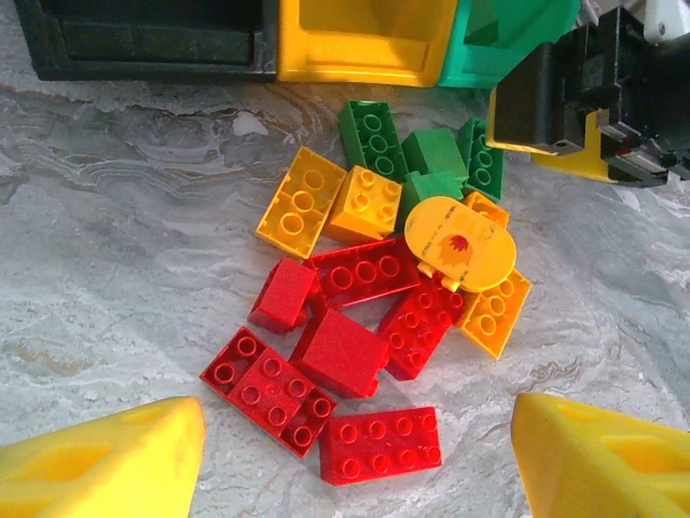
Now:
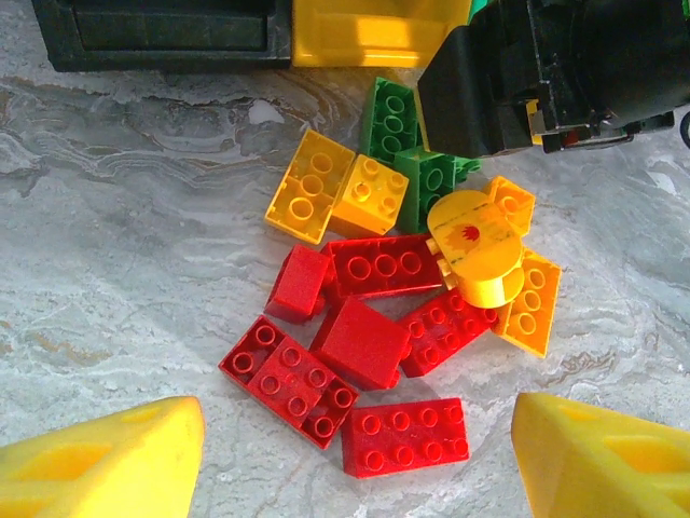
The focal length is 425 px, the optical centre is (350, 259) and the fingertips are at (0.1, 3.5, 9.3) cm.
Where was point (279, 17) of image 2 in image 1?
[266, 34]
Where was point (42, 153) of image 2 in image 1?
[23, 161]
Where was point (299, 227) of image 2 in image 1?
[288, 241]
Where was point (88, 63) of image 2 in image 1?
[73, 72]
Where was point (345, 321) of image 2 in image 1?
[326, 331]
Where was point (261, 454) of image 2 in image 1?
[240, 463]
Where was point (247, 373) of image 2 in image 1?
[228, 384]
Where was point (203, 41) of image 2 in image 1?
[189, 54]
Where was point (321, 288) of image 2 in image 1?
[306, 300]
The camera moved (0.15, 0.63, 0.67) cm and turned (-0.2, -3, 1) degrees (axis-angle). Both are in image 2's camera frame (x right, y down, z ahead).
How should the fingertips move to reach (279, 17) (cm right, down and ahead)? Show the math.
Same point in image 1: (266, 34)
Lens distortion: small
With the camera's turn undone = (266, 34) rotated by (0.2, 3, -1) degrees = (285, 35)
Parallax in y = 35 - 17 = 18 px
Pixels from centre = 35 - 259 = -224 px
Depth = (focal length * move down - pixels from centre * move ahead) / parallax = (425 * 0.63 - (-224) * 0.67) / 18 = (267.75 - (-150.08)) / 18 = 417.83 / 18 = 23.2 cm
Right of the camera ≈ -3.9 cm
Down from the camera ≈ -13.4 cm
Offset = (right, down, depth) - fingertips = (-3.9, -13.4, 23.2) - (0.1, 3.5, 9.3) = (-4.0, -16.9, 13.9) cm
Between the fingers? no
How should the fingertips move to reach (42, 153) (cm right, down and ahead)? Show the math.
Same point in image 1: (23, 161)
Lens distortion: small
With the camera's turn undone = (23, 161) rotated by (0.2, 3, -1) degrees = (55, 168)
Parallax in y = 168 - 153 = 15 px
Pixels from centre = 168 - 259 = -91 px
Depth = (focal length * move down - pixels from centre * move ahead) / parallax = (425 * 0.63 - (-91) * 0.67) / 15 = (267.75 - (-60.97)) / 15 = 328.72 / 15 = 21.9 cm
Right of the camera ≈ -16.1 cm
Down from the camera ≈ -5.5 cm
Offset = (right, down, depth) - fingertips = (-16.1, -5.5, 21.9) - (0.1, 3.5, 9.3) = (-16.2, -9.0, 12.6) cm
Between the fingers? no
